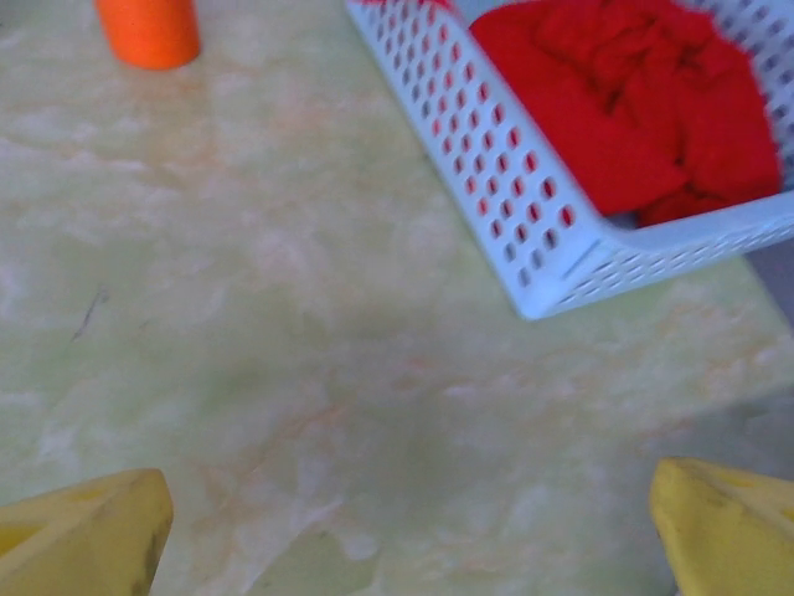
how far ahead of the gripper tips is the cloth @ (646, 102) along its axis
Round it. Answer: roughly 26 cm
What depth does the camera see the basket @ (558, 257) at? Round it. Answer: roughly 20 cm
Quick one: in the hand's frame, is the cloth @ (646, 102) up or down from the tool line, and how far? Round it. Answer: up 6 cm
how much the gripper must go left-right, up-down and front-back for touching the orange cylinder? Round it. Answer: left 14 cm, up 9 cm and forward 23 cm
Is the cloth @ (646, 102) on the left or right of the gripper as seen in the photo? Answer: right
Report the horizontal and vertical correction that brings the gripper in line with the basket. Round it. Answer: right 6 cm and up 0 cm
